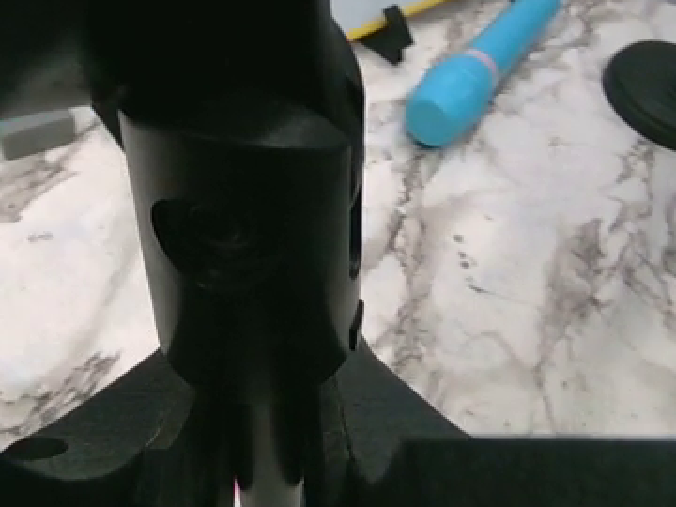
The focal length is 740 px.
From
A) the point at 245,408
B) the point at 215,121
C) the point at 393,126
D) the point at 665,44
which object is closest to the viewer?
the point at 215,121

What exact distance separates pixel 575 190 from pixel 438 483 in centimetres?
48.2

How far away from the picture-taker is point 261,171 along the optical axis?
2.78 inches

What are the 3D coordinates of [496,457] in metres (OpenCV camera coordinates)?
(0.007, 0.009, 0.035)

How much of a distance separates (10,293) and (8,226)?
43 mm

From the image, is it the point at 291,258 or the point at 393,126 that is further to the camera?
the point at 393,126

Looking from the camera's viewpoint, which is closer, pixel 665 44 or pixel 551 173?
pixel 551 173

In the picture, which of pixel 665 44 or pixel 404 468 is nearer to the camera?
pixel 404 468

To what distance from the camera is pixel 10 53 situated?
60 millimetres

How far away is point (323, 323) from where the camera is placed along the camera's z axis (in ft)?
0.287

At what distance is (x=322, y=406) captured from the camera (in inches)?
3.49

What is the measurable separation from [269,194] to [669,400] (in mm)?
392

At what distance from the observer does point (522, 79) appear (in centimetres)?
54.6

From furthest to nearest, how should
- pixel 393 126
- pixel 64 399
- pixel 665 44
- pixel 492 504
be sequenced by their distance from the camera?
1. pixel 665 44
2. pixel 393 126
3. pixel 64 399
4. pixel 492 504

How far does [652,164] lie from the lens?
1.704 ft

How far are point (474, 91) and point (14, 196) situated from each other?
28.4 cm

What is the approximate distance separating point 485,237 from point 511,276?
0.097 feet

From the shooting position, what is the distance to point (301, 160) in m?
0.071

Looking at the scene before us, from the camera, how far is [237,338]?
0.084 m

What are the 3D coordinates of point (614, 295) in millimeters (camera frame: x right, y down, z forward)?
(164, 25, 444)

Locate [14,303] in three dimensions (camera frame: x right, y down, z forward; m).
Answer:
(-0.163, 0.025, 0.363)

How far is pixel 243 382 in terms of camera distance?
0.089m

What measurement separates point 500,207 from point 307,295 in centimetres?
39.9
